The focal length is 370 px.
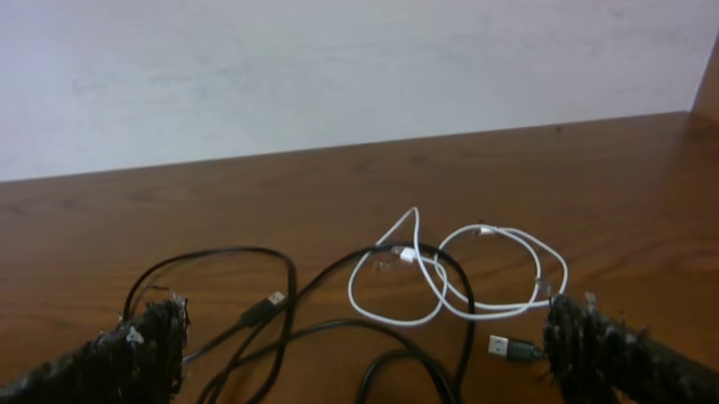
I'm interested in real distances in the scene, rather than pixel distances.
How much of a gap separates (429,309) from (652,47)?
0.563 meters

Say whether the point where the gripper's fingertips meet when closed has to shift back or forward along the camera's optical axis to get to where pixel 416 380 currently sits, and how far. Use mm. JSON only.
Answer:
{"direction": "forward", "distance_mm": 156}

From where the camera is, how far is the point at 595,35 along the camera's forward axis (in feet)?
1.765

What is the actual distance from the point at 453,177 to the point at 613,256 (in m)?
0.206

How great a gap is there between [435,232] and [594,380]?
32.4 cm

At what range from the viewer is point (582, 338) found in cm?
7.4

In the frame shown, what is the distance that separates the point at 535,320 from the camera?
282 millimetres

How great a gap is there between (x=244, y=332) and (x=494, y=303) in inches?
8.22

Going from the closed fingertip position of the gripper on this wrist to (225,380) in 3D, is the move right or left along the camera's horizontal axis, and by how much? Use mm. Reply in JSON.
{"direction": "left", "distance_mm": 96}

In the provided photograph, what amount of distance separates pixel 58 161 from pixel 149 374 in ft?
2.345

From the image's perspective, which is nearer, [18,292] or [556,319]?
[556,319]

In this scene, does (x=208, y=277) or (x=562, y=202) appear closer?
(x=208, y=277)

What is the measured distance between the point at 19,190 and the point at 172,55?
342 millimetres

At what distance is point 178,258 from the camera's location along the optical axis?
1.288 ft

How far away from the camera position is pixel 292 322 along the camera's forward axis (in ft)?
0.999

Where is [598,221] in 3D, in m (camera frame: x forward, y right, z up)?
(0.380, 0.254, -0.022)

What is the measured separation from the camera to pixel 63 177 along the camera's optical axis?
0.614m

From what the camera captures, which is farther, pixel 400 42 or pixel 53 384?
pixel 400 42

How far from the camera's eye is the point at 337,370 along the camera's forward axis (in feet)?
0.865

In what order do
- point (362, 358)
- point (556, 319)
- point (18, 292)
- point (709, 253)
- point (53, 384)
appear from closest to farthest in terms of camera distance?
point (53, 384) → point (556, 319) → point (362, 358) → point (709, 253) → point (18, 292)

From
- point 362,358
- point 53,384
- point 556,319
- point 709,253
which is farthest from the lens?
point 709,253

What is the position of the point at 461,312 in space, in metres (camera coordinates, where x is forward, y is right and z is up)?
(0.294, 0.085, -0.091)

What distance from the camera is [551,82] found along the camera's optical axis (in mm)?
570

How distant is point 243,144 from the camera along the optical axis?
608 mm

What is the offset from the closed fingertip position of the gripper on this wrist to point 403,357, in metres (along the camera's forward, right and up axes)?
(0.172, 0.035, -0.081)

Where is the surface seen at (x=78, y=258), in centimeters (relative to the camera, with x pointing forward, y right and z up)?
(41.1, -31.7, -6.7)

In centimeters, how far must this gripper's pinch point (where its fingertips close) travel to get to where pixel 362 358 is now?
19.5
